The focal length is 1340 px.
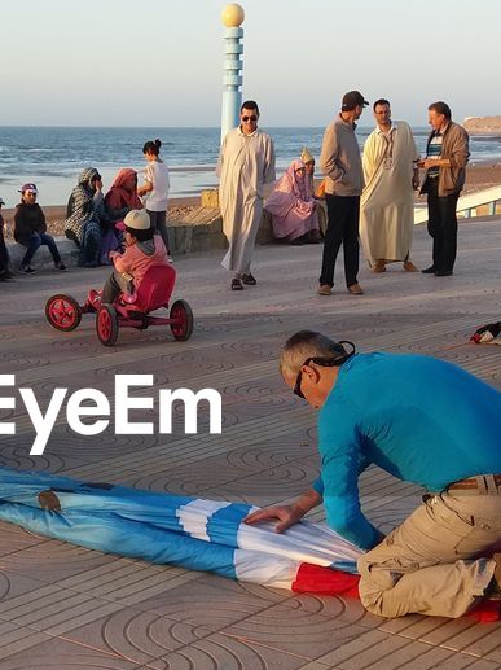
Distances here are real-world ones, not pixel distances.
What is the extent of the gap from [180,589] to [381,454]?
1.03 m

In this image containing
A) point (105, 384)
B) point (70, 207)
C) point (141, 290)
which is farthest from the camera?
point (70, 207)

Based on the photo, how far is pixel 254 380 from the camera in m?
8.95

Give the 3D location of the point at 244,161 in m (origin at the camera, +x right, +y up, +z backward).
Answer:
(-0.08, 1.75, -13.73)

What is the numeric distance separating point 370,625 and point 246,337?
6.14m

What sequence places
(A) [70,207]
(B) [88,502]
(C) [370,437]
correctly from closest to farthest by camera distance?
(C) [370,437], (B) [88,502], (A) [70,207]

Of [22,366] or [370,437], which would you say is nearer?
[370,437]

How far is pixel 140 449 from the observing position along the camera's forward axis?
23.4ft

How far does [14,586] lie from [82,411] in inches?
122

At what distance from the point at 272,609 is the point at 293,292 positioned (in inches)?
355

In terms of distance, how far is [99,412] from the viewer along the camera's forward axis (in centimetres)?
798

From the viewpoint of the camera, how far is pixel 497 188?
30.2m

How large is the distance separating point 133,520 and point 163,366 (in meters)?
4.00

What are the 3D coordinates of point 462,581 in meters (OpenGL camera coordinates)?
(0.71, -0.83, -4.56)

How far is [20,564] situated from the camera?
523 centimetres

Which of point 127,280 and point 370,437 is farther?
point 127,280

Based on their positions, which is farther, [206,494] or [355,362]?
[206,494]

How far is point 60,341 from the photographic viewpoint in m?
10.6

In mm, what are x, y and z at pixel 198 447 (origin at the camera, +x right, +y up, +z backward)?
(-278, -604, -7156)

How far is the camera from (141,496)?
18.4 ft

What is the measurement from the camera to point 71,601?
4820 mm

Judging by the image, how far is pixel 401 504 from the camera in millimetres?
6243

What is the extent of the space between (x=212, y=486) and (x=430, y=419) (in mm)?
2154
